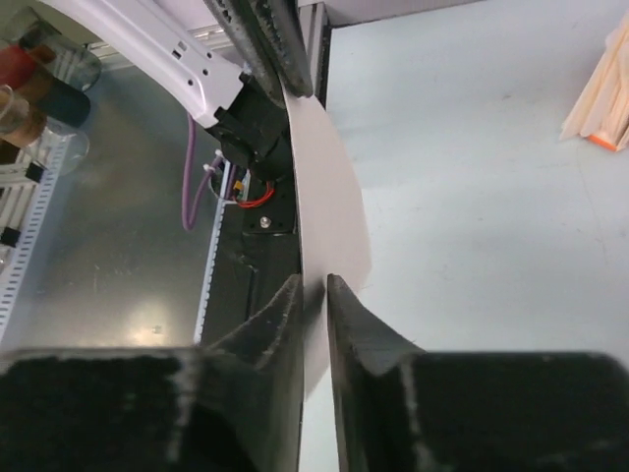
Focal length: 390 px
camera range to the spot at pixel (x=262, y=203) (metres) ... 0.515
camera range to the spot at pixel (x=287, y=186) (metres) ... 0.516
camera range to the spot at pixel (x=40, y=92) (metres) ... 0.628
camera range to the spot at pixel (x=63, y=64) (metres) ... 0.694
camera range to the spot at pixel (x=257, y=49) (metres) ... 0.107
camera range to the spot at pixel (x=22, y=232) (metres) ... 0.645
